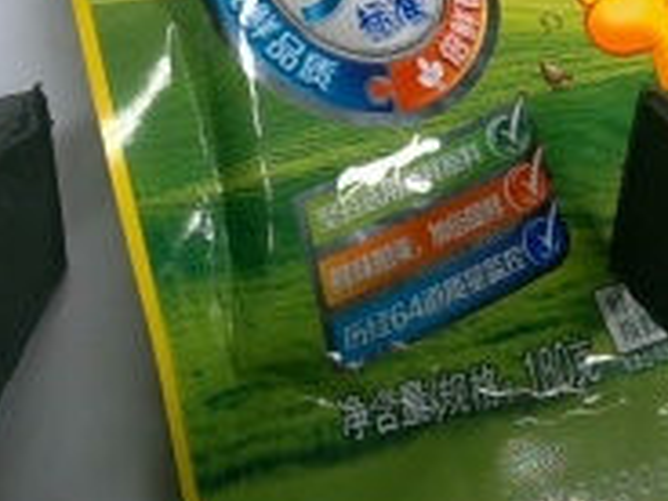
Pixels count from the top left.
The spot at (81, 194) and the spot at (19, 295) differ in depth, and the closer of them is the spot at (19, 295).
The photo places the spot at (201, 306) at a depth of 0.089 m.
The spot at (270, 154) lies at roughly 0.091 m from the camera.
